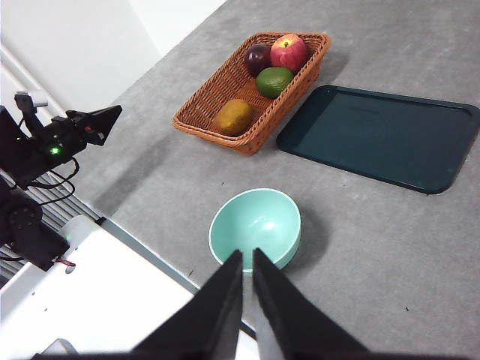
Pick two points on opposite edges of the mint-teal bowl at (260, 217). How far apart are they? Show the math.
True size ~ 11.9 cm
Opposite edges: (208, 240), (300, 222)
Size in pixels = sqrt((300 - 208)**2 + (240 - 222)**2) = 94 px
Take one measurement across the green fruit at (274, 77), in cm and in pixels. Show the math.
True size ~ 6.2 cm
Opposite edges: (261, 94), (283, 67)
Size in pixels = sqrt((283 - 261)**2 + (94 - 67)**2) = 35 px
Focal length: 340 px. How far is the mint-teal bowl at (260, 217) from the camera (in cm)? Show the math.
Depth = focal length * true size / size in pixels = 340 * 11.9 / 94 = 43.0 cm
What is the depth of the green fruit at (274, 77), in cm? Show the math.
Depth = focal length * true size / size in pixels = 340 * 6.2 / 35 = 60.2 cm
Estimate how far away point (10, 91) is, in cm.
125.7
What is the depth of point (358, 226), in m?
0.434
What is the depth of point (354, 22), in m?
0.726
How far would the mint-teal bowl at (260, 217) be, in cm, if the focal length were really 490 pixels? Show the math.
Depth = focal length * true size / size in pixels = 490 * 11.9 / 94 = 62.0 cm
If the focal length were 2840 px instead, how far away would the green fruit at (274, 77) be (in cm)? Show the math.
Depth = focal length * true size / size in pixels = 2840 * 6.2 / 35 = 503.1 cm
